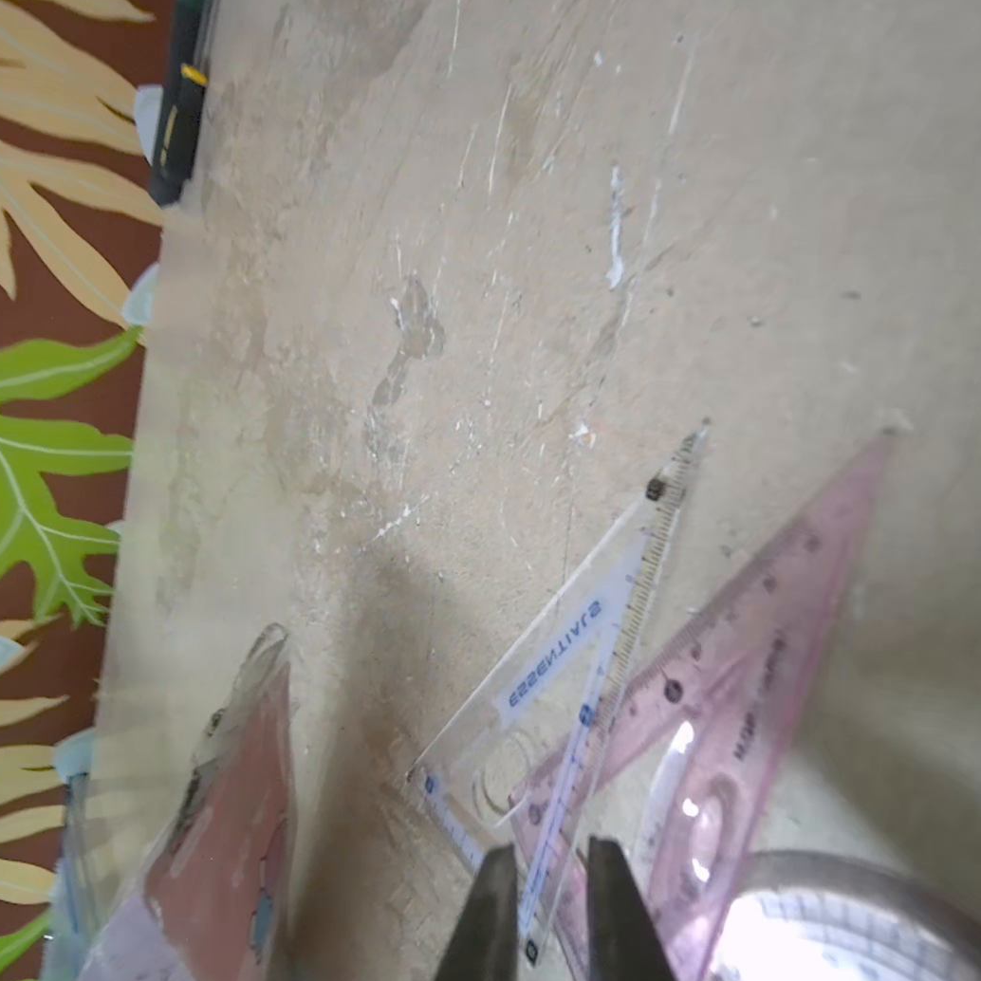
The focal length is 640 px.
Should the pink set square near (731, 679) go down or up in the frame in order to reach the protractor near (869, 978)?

down

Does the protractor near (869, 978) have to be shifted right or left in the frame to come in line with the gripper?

left

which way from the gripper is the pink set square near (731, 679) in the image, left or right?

right

